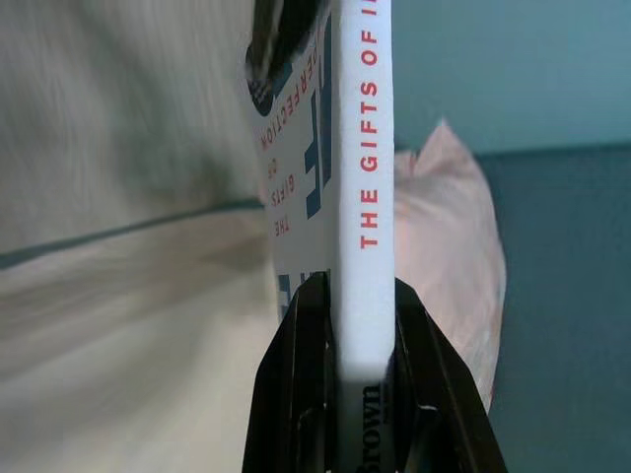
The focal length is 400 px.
- Could you estimate how far the white book at column 364, row 158 is from the camera, in centimetres?
- About 7.9 cm.
- 40 cm: is the surface at column 38, row 138 farther than that from the camera? Answer yes or no.
- Yes.
- From where the camera sits, does the surface at column 500, row 306 lie nearer than the surface at column 590, row 201? Answer yes or no.
- No.
- Quick check: how far is the white book at column 364, row 158 from the surface at column 500, row 306, in centimetres?
- About 64.6 cm.
- Depth of the surface at column 37, row 165 from the viewer, in centimetres?
- About 62.9 cm.
- Range to the surface at column 110, row 119, in centimetres?
- About 69.3 cm.
